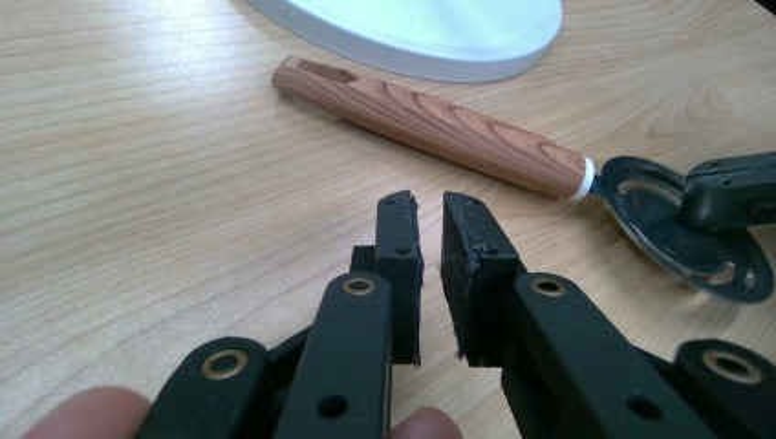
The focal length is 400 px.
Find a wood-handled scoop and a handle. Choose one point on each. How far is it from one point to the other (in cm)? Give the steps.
Wood-handled scoop: at (718, 260), depth ≈ 15.1 cm
Handle: at (412, 117), depth ≈ 14.3 cm
Difference across the image ≈ 12.9 cm
Depth difference = 15.1 - 14.3 = 0.8 cm
Total distance = √(difference across the image² + depth difference²) = √(12.9² + 0.8²) = 12.9 cm
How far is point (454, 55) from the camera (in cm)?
17.6
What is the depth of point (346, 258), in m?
0.122
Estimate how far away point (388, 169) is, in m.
0.145
